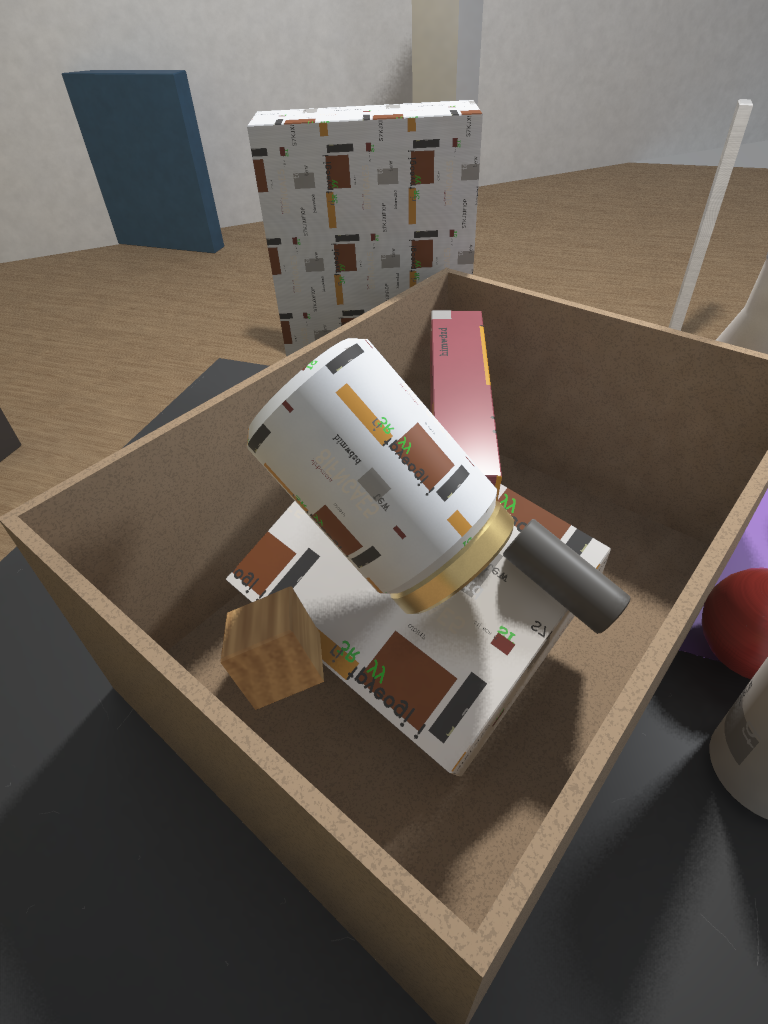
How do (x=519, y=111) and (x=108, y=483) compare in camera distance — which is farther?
(x=519, y=111)

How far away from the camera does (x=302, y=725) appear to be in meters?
0.399

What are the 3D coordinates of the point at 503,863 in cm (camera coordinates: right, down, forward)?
(6.7, 19.7, 33.4)

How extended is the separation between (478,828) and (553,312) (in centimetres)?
37.5

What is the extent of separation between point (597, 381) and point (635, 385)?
31mm

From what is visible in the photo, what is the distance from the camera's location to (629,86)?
378.3 cm

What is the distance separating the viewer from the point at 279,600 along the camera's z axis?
33.8 cm

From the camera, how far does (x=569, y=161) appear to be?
156.01 inches

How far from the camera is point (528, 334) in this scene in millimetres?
501

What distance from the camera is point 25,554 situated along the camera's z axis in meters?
0.321

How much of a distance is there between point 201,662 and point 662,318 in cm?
254.8

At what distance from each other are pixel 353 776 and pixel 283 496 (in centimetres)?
21.4

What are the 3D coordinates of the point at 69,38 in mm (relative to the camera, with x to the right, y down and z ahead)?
(-1452, -2187, 2753)

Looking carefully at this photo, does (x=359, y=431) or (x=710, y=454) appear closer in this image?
(x=359, y=431)

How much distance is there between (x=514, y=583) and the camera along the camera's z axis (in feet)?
1.164

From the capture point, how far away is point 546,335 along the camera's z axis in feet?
1.609

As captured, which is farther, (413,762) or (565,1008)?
(413,762)
